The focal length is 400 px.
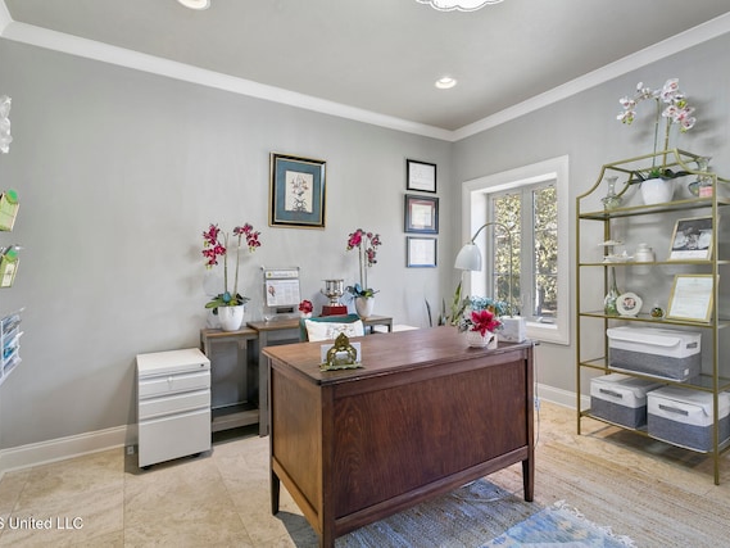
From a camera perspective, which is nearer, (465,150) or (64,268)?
(64,268)

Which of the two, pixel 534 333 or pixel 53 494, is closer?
pixel 53 494

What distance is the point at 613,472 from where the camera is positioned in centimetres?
232

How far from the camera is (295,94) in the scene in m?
3.48

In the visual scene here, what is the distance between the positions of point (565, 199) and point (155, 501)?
3.53 meters

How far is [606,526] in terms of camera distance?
72.1 inches

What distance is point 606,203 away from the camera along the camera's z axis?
9.16ft

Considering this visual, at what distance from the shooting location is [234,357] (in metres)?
3.26

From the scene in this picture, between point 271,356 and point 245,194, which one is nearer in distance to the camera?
point 271,356

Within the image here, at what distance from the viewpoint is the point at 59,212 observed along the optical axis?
2.68 metres

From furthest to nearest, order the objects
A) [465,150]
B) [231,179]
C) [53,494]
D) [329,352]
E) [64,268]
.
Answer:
[465,150], [231,179], [64,268], [53,494], [329,352]

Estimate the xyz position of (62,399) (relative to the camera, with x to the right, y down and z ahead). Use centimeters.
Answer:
(-198, 82, 271)

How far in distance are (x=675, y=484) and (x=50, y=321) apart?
12.7ft

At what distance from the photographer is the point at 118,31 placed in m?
2.61

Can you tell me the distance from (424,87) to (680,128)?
1.86 m

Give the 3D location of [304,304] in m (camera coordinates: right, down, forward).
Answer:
(-0.48, 0.25, 3.25)

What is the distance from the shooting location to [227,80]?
3.19 meters

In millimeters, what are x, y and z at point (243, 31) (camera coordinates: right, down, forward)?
(-770, -1540, 2583)

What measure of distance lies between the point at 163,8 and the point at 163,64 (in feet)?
2.17

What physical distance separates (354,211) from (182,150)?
1.52 m

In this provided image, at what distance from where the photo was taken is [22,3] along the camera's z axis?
92.8 inches

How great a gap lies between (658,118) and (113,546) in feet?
13.1

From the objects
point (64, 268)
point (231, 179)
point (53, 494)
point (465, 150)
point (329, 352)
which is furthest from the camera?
point (465, 150)
